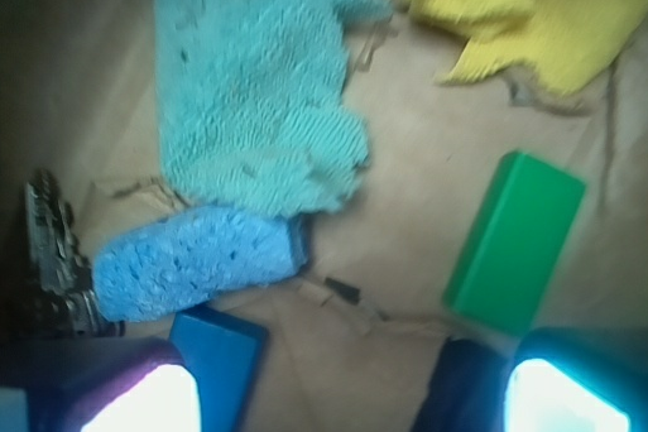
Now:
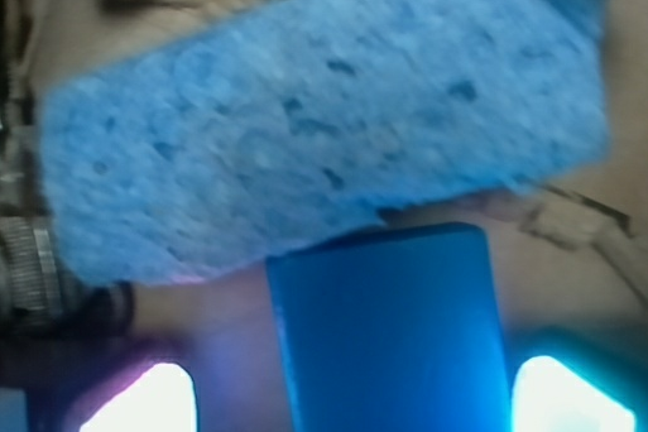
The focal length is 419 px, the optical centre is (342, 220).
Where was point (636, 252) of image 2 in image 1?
[364, 307]
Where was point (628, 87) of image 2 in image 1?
[363, 225]
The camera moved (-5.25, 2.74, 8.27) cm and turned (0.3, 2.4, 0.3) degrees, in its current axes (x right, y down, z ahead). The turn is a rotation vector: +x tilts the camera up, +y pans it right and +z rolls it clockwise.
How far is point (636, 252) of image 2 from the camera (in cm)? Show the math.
Match in image 1: (364, 307)
Lens distortion: too large to triangulate
Estimated depth ≈ 7.5 cm
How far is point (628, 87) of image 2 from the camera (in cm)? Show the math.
Match in image 1: (363, 225)
Lens distortion: too large to triangulate
Estimated depth ≈ 7.5 cm
